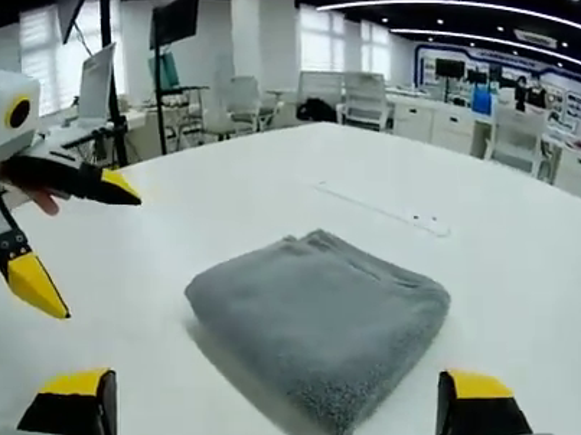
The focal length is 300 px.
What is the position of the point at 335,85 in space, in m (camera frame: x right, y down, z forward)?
(0.458, -1.316, 2.841)

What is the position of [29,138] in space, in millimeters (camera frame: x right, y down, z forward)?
(-217, -73, 183)

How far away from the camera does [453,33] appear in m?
5.26

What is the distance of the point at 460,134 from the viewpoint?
2.27 m

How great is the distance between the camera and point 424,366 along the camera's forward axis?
0.22 meters

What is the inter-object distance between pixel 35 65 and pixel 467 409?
16.841ft

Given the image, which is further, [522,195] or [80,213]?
[522,195]

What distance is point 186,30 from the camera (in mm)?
1578

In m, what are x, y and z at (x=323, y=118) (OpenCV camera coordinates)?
(0.308, -0.897, 2.677)

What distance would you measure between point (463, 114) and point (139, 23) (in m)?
4.53

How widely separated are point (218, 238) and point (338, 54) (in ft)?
21.06

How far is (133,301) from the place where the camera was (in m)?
0.29

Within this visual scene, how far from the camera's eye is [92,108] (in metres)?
0.79

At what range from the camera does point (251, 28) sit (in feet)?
12.87

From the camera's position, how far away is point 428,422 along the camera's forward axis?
171 mm

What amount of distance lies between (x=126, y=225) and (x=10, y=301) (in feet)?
0.75

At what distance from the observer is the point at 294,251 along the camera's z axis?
317mm

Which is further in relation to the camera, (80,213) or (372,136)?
(372,136)

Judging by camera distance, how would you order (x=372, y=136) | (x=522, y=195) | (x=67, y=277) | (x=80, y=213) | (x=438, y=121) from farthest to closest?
1. (x=438, y=121)
2. (x=372, y=136)
3. (x=522, y=195)
4. (x=80, y=213)
5. (x=67, y=277)

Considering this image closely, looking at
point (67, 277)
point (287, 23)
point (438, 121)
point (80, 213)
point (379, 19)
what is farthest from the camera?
point (379, 19)

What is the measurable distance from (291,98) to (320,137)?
2780 millimetres

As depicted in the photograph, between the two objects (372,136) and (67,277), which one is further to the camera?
(372,136)

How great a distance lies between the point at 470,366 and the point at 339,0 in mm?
6409
